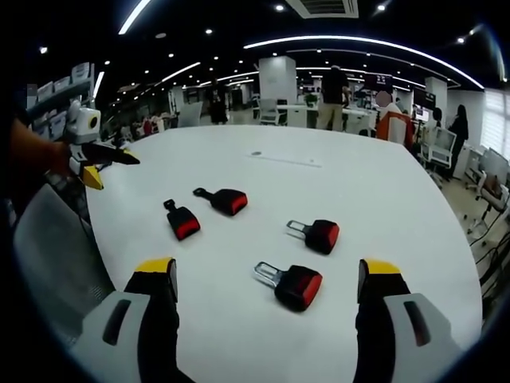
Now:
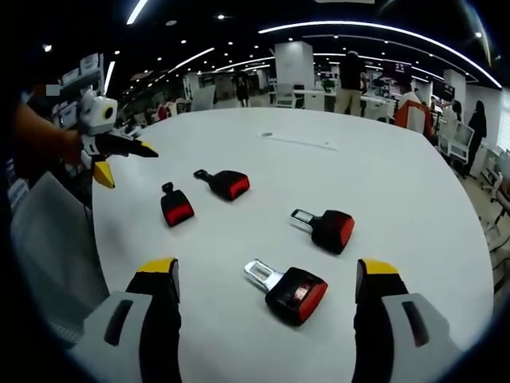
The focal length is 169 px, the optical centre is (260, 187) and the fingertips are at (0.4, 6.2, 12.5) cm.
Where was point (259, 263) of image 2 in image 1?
[265, 265]
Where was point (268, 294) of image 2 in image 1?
[275, 288]
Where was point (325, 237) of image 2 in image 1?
[316, 241]
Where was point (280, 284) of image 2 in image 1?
[285, 279]
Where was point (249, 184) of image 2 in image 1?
[247, 201]
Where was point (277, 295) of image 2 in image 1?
[284, 287]
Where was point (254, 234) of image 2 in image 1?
[257, 243]
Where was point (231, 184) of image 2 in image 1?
[232, 201]
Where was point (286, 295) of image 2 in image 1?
[291, 286]
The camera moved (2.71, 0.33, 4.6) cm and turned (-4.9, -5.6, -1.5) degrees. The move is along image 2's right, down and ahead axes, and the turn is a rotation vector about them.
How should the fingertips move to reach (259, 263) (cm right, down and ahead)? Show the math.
Same point in image 1: (265, 265)
Lens distortion: small
Without the rotation = (265, 265) rotated by (4.9, 5.6, 1.5) degrees = (279, 249)
Parallax in x = 279 − 259 = 20 px
Pixels from centre = 279 − 260 = 19 px
Depth = (focal length × move right − pixels from centre × move ahead) / parallax = (169 × 2.71 − 19 × 4.6) / 20 = (457.99 − 87.4) / 20 = 370.59 / 20 = 18.5 cm
Right of the camera ≈ -0.1 cm
Down from the camera ≈ 9.0 cm
From the fingertips = (right, down, depth) − fingertips = (-0.1, 9.0, 18.5) − (0.4, 6.2, 12.5) = (-0.5, 2.8, 6.0) cm
Between the fingers? no
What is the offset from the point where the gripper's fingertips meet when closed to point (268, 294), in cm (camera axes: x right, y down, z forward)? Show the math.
Same point in image 1: (275, 288)
Lens distortion: large, but it has little effect on this depth
Without the rotation = (275, 288) rotated by (4.9, 5.6, 1.5) degrees = (288, 271)
Parallax in y = 271 − 294 = -23 px
Pixels from centre = 271 − 187 = 84 px
Depth = (focal length × move down − pixels from centre × move ahead) / parallax = (169 × 0.33 − 84 × 4.6) / (-23) = (55.77 − 386.4) / (-23) = -330.63 / (-23) = 14.4 cm
Right of the camera ≈ 0.8 cm
Down from the camera ≈ 10.6 cm
From the fingertips = (right, down, depth) − fingertips = (0.8, 10.6, 14.4) − (0.4, 6.2, 12.5) = (0.4, 4.4, 1.9) cm
Between the fingers? no
